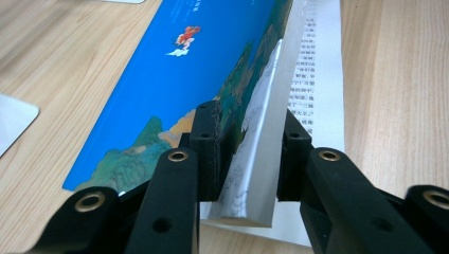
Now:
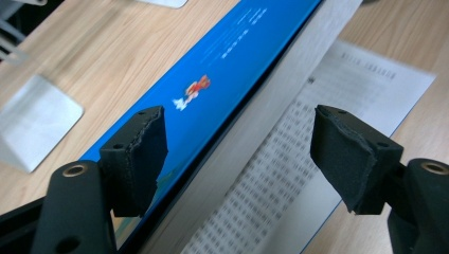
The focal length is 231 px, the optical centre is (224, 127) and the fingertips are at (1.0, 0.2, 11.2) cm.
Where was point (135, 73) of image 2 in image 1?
[101, 65]
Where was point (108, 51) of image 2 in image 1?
[62, 48]
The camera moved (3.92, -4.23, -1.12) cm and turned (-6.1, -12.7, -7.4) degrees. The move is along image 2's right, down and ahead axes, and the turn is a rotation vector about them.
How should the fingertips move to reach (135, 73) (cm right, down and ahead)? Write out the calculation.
In image 1: (101, 65)
Lens distortion: small
Corrected for the turn = (101, 65) rotated by (6.1, 12.7, 7.4) degrees = (167, 33)
Disparity in y = 33 - 73 = -40 px
Pixels from centre = 33 - 127 = -94 px
Depth = (focal length · move down - pixels from centre · move ahead) / disparity = (231 · (-4.23) - (-94) · (-1.12)) / (-40) = (-977.13 - 105.28) / (-40) = -1082.41 / (-40) = 27.1 cm
Right of the camera ≈ -10.6 cm
Down from the camera ≈ -6.3 cm
From the fingertips = (right, down, depth) - fingertips = (-10.6, -6.3, 27.1) - (1.0, 0.2, 11.2) = (-11.6, -6.5, 15.9) cm
If I closed now, would that point be between the fingertips? no
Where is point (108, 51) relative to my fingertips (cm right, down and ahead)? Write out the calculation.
In image 1: (62, 48)
Lens distortion: small
Corrected for the turn = (62, 48) rotated by (6.1, 12.7, 7.4) degrees = (135, 14)
Disparity in y = 14 - 51 = -37 px
Pixels from centre = 14 - 127 = -113 px
Depth = (focal length · move down - pixels from centre · move ahead) / disparity = (231 · (-4.23) - (-113) · (-1.12)) / (-37) = (-977.13 - 126.56) / (-37) = -1103.69 / (-37) = 29.8 cm
Right of the camera ≈ -15.2 cm
Down from the camera ≈ -9.9 cm
From the fingertips = (right, down, depth) - fingertips = (-15.2, -9.9, 29.8) - (1.0, 0.2, 11.2) = (-16.2, -10.1, 18.6) cm
If I closed now, would that point be between the fingertips? no
